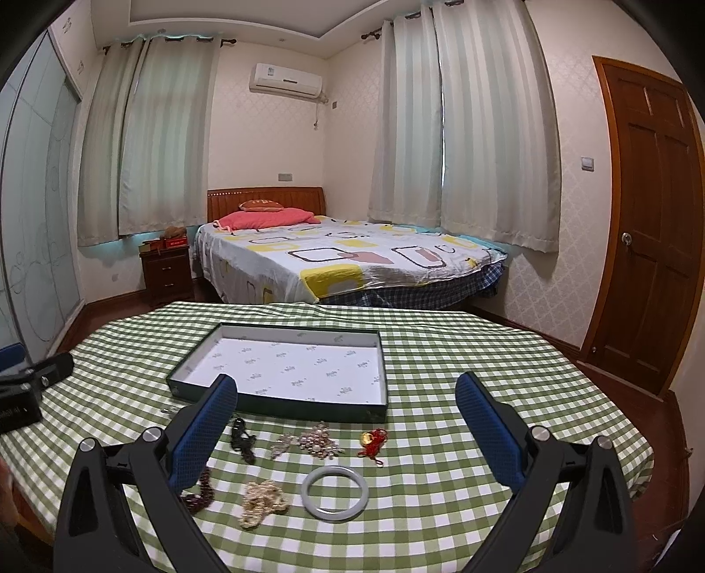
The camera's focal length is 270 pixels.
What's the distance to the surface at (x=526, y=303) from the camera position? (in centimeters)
approximately 147.8 centimeters
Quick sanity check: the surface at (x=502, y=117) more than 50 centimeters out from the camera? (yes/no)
yes
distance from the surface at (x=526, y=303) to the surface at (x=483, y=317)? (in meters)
approximately 0.356 meters
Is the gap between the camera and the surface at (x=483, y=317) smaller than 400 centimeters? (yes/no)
yes
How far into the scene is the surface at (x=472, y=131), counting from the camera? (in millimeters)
approximately 1411 millimeters
